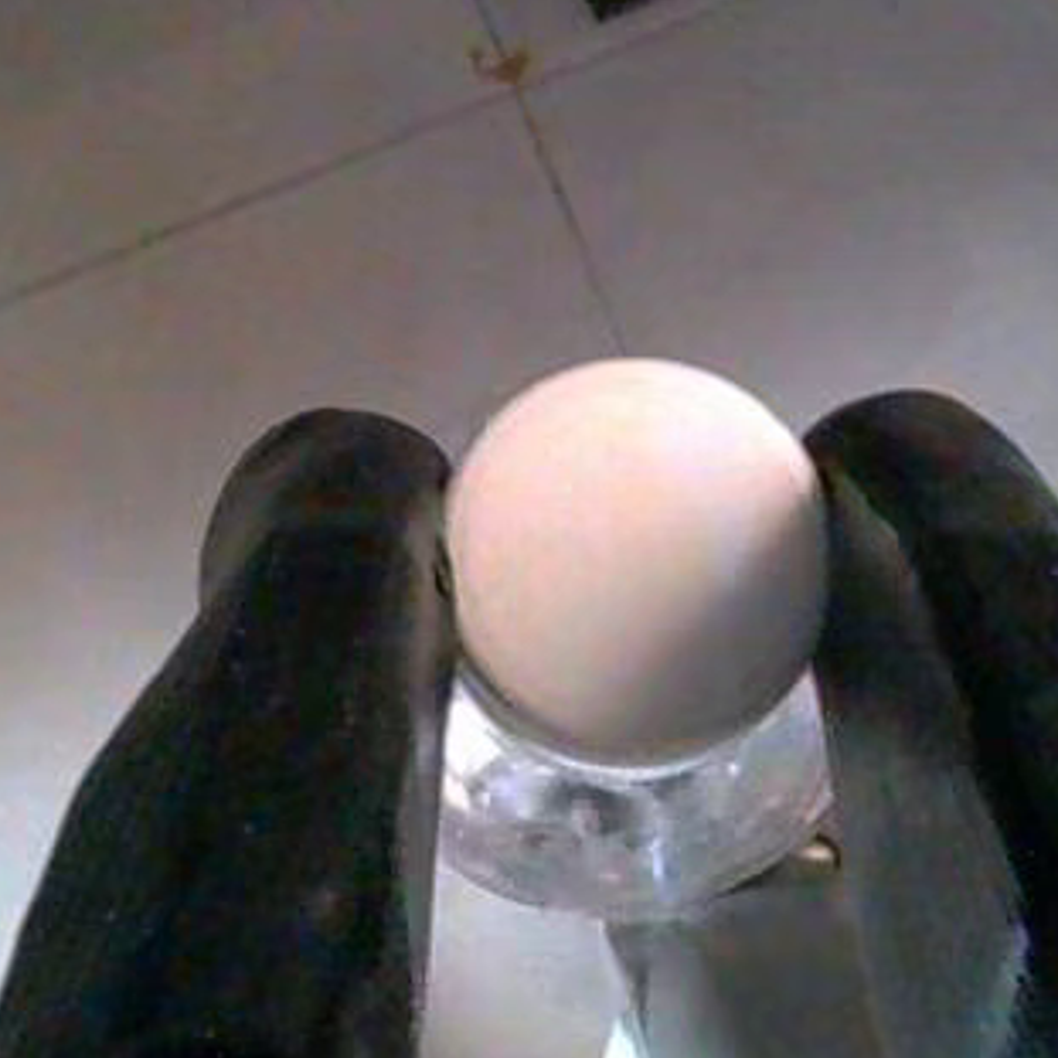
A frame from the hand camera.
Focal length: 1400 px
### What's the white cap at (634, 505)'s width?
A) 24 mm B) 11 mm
A

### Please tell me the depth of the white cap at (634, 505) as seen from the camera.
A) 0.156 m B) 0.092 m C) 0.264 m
B

